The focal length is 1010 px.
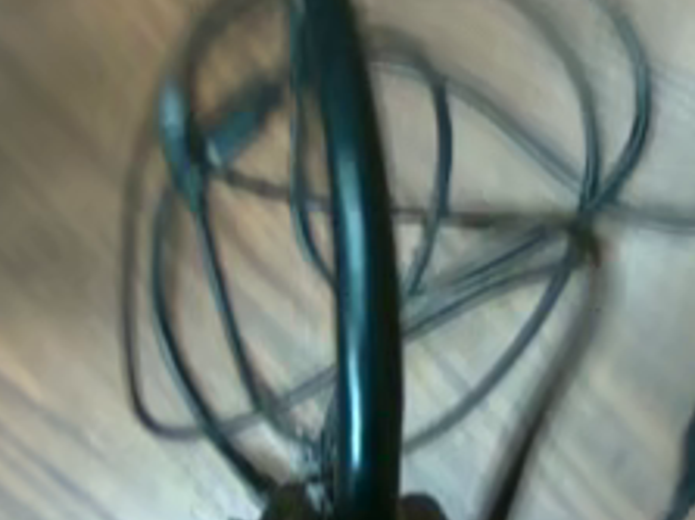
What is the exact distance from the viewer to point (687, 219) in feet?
1.076

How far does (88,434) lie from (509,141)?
0.204 metres

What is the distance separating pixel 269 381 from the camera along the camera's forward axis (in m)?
0.384

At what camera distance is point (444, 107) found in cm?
35.7

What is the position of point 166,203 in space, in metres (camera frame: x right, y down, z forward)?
(-0.070, -0.023, 0.400)

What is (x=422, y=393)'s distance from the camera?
36.2 centimetres

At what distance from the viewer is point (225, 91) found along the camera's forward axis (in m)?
0.389

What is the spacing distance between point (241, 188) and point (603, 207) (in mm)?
136

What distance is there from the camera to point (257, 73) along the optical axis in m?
0.384

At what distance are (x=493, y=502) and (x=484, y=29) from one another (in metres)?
0.164

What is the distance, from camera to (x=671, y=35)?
0.328m

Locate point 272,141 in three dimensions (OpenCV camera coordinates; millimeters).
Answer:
(-28, -45, 382)

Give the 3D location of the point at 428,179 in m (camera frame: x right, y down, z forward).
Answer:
(0.029, -0.030, 0.360)

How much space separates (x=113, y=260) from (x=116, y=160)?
0.040 metres

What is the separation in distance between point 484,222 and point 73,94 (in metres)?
0.181

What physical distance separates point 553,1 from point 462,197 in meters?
0.075

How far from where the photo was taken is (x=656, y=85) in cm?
33.1

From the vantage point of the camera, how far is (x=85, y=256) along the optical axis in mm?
414
